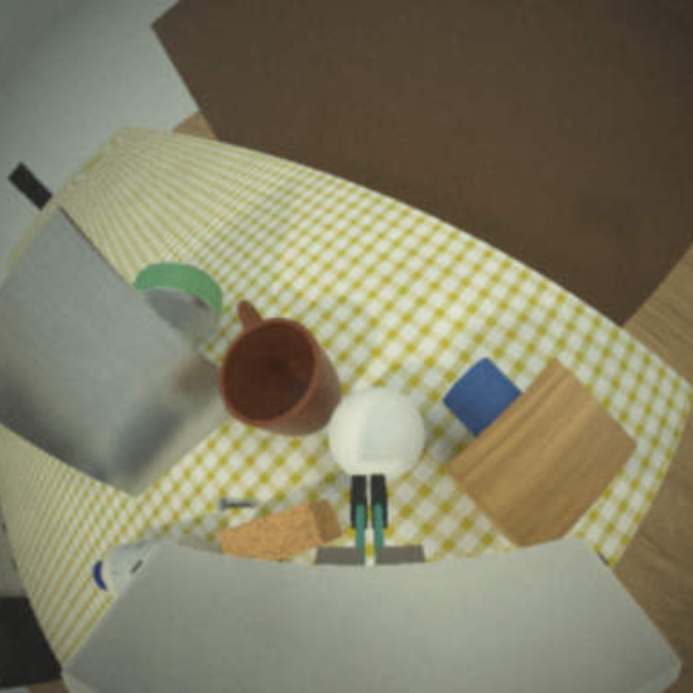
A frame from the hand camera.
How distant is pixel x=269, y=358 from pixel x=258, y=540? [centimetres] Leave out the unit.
12.8
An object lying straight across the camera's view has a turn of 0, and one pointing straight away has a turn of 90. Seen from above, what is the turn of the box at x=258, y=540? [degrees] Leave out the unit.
22
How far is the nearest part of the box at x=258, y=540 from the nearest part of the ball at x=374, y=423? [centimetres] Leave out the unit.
2.7
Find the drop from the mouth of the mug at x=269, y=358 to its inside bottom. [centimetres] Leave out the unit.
5.3
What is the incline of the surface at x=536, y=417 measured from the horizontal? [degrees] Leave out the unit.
0
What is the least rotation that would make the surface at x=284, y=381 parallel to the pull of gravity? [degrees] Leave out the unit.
89
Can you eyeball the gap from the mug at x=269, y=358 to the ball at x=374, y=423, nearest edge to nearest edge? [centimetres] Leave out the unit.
0.8
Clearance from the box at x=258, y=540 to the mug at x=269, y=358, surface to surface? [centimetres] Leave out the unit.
4.4
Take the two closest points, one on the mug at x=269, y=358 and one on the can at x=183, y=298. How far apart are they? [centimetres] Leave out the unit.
2.5
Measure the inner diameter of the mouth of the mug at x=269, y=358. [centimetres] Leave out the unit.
6.3
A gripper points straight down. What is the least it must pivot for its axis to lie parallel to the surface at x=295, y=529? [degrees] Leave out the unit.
90
